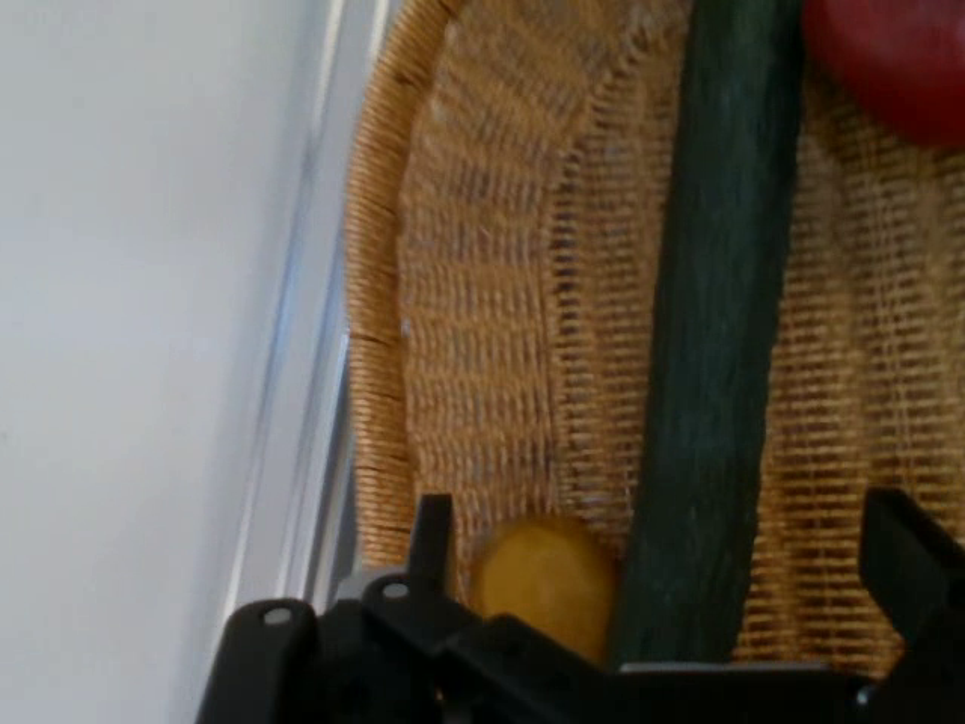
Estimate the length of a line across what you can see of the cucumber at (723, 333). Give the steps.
True span: about 3.6 cm
Endpoints: (655, 325), (774, 340)
Span in pixels = sqrt((774 - 655)^2 + (340 - 325)^2) = 120 px
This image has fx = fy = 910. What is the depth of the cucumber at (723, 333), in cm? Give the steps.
Depth = focal length * true span / span in pixels = 910 * 3.6 / 120 = 27.3 cm
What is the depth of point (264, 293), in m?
0.486
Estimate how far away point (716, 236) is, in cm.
28.0
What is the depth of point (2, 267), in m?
0.384
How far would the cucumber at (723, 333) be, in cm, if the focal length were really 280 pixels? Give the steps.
Depth = focal length * true span / span in pixels = 280 * 3.6 / 120 = 8.4 cm
